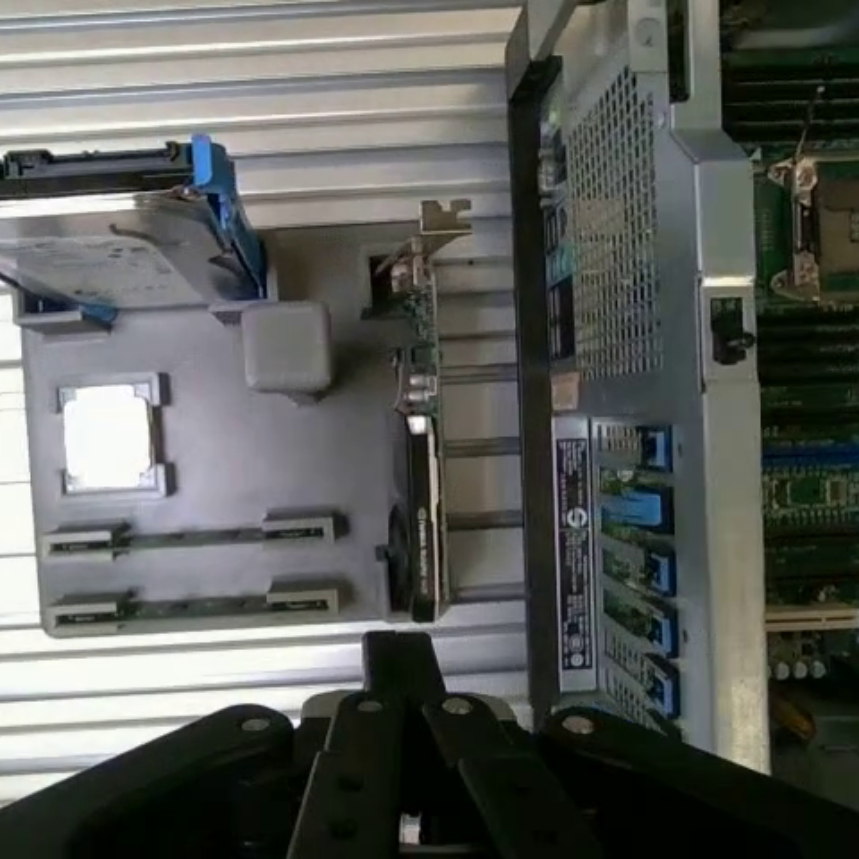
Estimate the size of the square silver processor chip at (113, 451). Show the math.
Actual size ≈ 5.4 cm
Edges: (108, 385), (117, 491)
Size in the image = √((117 - 108)² + (491 - 385)²) = 106 px
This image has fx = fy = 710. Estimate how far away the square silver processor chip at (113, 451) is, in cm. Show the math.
Distance from the camera = focal length × actual size / size in the image = 710 × 5.4 / 106 = 36.2 cm
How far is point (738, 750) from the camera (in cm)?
20.8
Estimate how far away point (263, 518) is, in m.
0.368
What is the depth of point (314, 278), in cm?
36.7
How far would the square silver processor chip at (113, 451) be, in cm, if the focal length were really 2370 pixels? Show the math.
Distance from the camera = focal length × actual size / size in the image = 2370 × 5.4 / 106 = 120.7 cm
